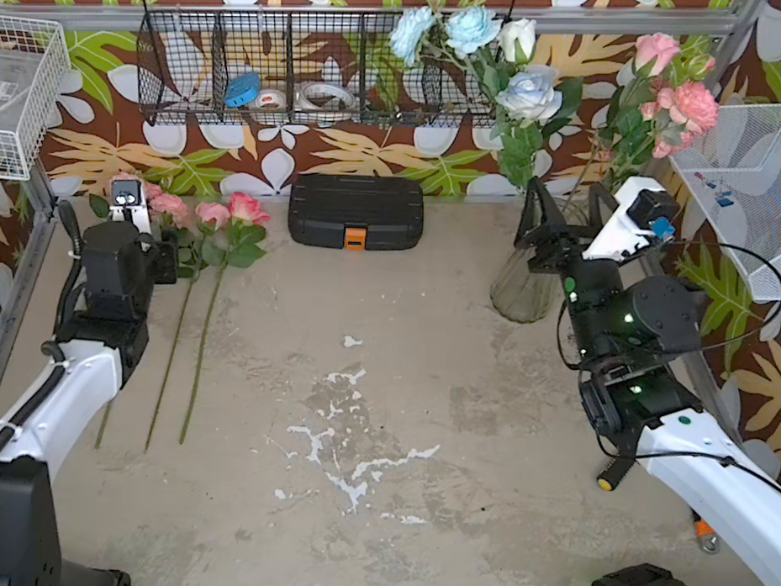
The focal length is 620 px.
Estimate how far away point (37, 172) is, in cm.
120.8
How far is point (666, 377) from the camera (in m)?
0.597
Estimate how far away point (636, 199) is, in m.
0.581
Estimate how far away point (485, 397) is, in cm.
96.6
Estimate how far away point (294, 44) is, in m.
0.976
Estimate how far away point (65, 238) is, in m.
1.185
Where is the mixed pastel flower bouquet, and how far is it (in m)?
(527, 97), 0.787 m
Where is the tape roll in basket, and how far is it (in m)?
(322, 93), 0.998 m
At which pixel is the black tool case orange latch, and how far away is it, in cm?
(355, 213), 115.0 cm
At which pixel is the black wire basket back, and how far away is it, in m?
(234, 56), 0.991 m
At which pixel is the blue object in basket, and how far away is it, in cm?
(242, 90), 96.4 cm
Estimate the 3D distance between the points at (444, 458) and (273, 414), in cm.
26.3
